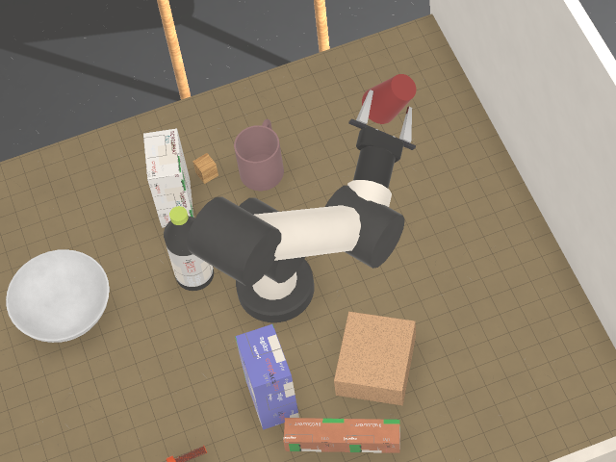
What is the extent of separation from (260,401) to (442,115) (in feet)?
2.360

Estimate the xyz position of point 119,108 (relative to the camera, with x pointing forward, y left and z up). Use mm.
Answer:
(4111, 502, 327)

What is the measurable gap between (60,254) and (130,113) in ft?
4.594

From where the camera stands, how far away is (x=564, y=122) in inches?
97.34

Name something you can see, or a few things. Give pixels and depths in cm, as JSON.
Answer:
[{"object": "bolt", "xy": [188, 455], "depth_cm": 256.6}, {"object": "box", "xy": [342, 435], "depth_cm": 254.0}]

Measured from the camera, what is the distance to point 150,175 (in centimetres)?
268.8

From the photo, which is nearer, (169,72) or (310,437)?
(310,437)

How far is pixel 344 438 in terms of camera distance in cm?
253.7

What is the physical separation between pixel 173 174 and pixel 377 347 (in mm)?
467

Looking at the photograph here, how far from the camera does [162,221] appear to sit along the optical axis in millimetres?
2807

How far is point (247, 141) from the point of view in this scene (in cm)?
284.3

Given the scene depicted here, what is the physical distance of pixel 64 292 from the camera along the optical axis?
276.3cm

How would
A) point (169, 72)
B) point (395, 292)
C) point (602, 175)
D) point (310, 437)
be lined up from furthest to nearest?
point (169, 72), point (395, 292), point (310, 437), point (602, 175)

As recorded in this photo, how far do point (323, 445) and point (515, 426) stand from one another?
1.055 ft

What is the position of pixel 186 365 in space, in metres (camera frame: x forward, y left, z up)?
(2.674, 0.211, -0.233)

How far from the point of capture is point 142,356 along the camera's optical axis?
2.689m

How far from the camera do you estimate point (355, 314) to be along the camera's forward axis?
103.75 inches

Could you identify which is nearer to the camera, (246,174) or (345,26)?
(246,174)
